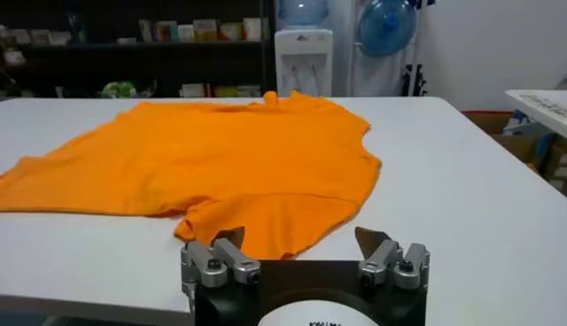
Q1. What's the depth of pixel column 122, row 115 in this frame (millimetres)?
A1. 645 mm.

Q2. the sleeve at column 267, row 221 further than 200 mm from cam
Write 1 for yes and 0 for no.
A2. 1

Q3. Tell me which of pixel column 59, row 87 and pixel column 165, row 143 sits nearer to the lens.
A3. Pixel column 165, row 143.

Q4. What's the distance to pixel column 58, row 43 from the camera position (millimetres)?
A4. 1821 mm.

